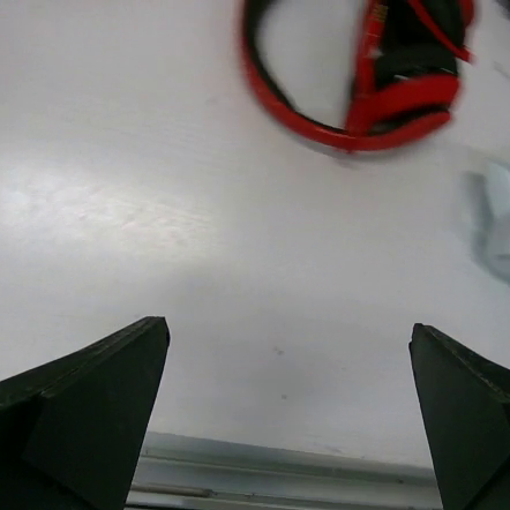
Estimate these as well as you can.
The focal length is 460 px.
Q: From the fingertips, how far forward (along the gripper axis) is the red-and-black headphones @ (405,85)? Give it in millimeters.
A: 230 mm
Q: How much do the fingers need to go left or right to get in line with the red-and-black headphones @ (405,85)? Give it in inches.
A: right: 3.0 in
